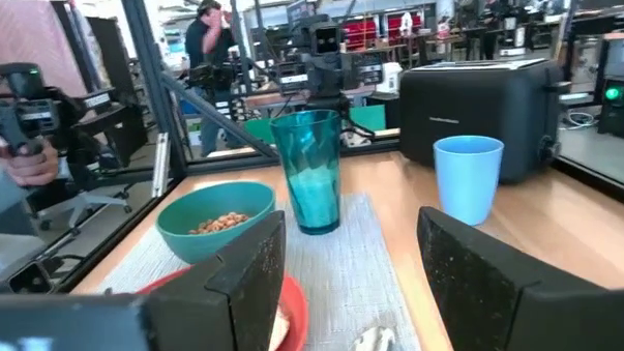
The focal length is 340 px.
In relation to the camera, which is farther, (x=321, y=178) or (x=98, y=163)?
(x=98, y=163)

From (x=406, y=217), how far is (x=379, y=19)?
15.211ft

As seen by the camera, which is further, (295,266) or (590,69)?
(590,69)

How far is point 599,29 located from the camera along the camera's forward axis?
3.164 meters

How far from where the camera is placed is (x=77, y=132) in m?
0.754

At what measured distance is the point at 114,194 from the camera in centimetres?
77.9

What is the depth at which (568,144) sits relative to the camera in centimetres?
285.1

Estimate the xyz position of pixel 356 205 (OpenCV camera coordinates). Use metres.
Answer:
(0.071, 0.048, 0.535)

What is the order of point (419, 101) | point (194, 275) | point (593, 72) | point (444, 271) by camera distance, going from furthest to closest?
point (593, 72) → point (419, 101) → point (444, 271) → point (194, 275)

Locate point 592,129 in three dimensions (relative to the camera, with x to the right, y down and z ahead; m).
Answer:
(2.652, -0.430, 3.115)

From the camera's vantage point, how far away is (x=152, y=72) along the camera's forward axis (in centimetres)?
73.0

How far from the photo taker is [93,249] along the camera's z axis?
52.2 centimetres

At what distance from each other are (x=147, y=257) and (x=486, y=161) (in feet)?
1.530

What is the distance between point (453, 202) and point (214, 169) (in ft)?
1.891

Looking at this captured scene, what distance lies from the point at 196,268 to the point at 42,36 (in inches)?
157.86

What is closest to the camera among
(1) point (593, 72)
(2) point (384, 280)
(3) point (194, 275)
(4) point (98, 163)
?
(3) point (194, 275)

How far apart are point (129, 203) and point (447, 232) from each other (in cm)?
75.2

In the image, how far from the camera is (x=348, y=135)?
2.657 ft

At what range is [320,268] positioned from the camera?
39.6 cm

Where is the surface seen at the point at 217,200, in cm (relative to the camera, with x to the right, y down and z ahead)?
(-14.0, 3.7, 50.1)

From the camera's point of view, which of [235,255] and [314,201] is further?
[314,201]

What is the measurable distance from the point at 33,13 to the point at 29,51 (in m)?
0.340

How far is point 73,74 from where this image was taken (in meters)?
3.291
